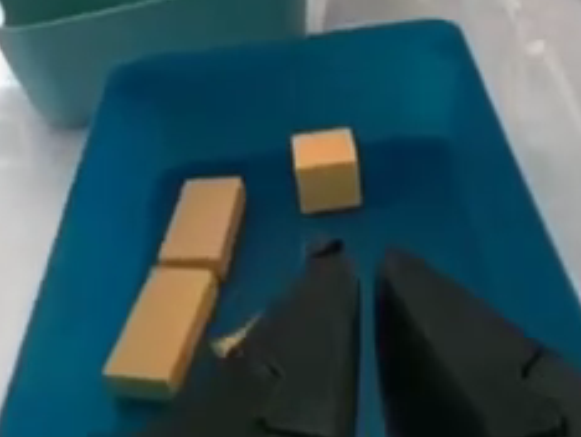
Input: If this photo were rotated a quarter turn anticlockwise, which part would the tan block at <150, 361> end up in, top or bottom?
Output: bottom
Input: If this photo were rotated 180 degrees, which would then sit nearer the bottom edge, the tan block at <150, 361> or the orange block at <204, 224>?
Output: the orange block
